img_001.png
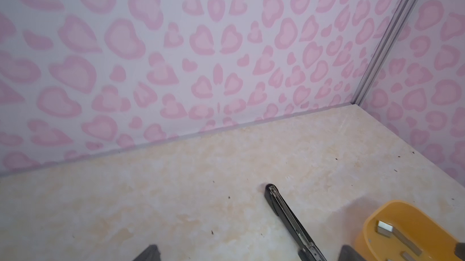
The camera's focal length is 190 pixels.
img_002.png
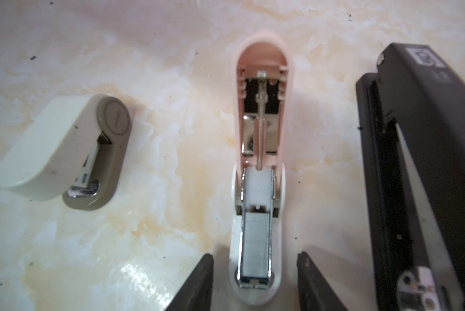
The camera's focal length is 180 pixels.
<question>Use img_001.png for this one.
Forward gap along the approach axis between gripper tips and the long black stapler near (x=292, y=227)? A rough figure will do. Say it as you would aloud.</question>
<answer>Two hundred nine millimetres.</answer>
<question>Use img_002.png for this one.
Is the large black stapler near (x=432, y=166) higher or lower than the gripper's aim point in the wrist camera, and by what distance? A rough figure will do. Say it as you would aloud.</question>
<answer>Up by fifty-two millimetres.</answer>
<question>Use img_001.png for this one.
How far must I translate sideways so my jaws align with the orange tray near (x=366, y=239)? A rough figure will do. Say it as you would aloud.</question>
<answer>Right by two hundred eleven millimetres.</answer>
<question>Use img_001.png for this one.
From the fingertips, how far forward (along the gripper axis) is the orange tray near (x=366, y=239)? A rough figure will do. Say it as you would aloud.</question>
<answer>One hundred sixty-six millimetres.</answer>
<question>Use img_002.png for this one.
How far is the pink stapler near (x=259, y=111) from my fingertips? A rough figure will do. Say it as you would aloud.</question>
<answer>Seventy-two millimetres.</answer>
